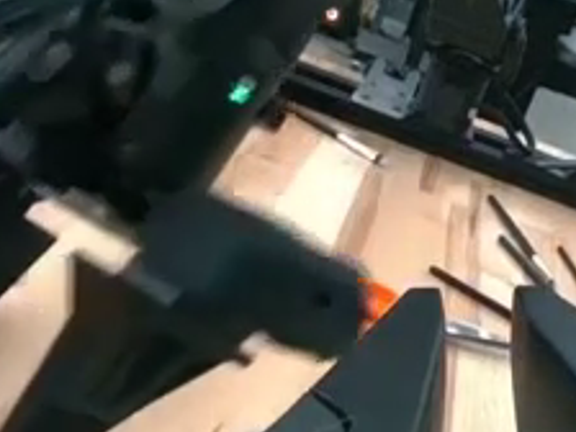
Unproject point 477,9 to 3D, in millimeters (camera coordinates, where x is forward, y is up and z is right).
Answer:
(663, 170, 156)

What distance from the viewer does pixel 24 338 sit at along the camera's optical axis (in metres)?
0.375

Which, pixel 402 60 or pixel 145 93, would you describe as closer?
pixel 145 93

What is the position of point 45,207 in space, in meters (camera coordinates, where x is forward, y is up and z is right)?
(0.312, 0.004, -0.085)

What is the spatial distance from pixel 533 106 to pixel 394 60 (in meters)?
0.339

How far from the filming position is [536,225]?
2.244 feet

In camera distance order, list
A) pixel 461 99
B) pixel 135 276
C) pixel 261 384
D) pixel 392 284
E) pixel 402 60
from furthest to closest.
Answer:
pixel 402 60, pixel 461 99, pixel 392 284, pixel 261 384, pixel 135 276

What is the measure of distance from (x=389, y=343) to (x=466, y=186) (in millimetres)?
647

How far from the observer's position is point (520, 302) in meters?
0.100

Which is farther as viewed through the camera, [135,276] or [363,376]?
[135,276]

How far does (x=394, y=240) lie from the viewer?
57.3 centimetres

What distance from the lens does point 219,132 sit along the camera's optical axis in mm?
247

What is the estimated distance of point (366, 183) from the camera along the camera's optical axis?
0.651 metres

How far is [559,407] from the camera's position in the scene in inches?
3.23

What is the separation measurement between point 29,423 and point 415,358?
0.180 meters

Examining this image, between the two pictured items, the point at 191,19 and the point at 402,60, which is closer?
the point at 191,19

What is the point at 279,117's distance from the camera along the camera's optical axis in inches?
28.28

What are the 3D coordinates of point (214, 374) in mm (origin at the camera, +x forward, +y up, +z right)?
(387, -71, -31)

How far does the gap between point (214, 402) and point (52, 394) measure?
0.142 metres

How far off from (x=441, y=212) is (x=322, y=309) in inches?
17.26

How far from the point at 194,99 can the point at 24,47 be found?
0.157 ft

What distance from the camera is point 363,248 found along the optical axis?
546 mm

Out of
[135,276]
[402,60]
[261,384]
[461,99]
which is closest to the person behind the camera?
[135,276]
